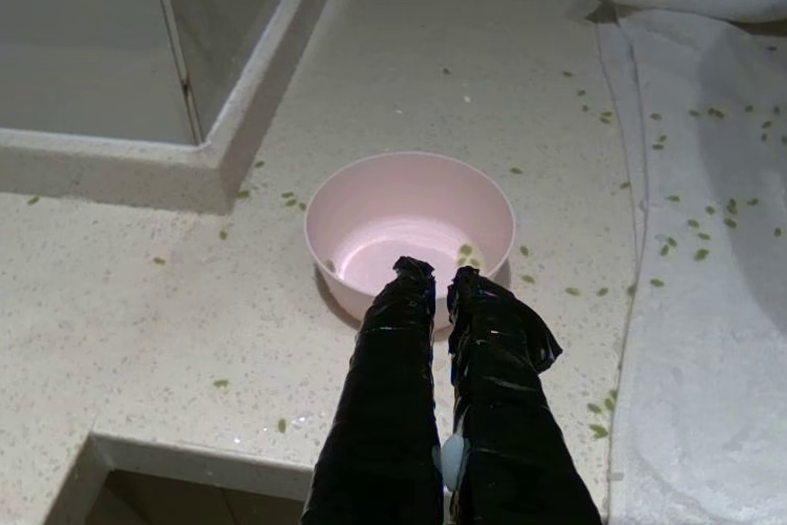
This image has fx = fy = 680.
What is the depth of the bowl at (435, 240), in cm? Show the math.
Physical span ≈ 12.6 cm
Endpoints: (304, 227), (510, 248)
Apparent span = √((510 − 304)² + (248 − 227)²) = 207 px
Depth = focal length × physical span ÷ apparent span = 680 × 12.6 ÷ 207 = 41.4 cm
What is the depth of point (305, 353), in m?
0.394
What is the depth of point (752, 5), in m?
0.603
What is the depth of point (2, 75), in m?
0.422
